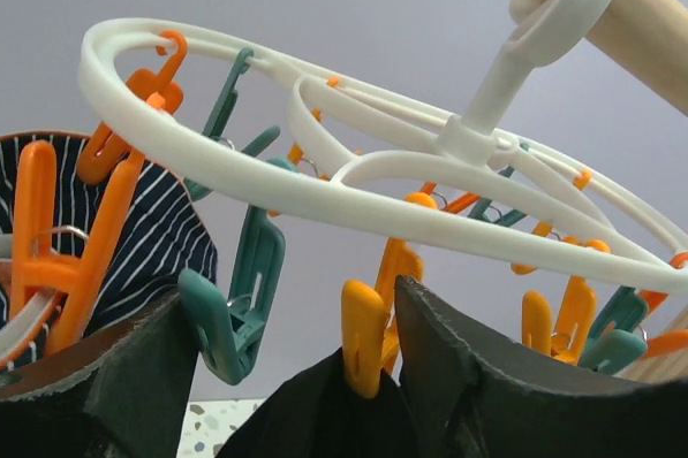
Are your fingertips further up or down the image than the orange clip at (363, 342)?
up
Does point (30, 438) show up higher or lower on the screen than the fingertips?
lower
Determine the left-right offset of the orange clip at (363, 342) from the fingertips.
right 2.0 centimeters
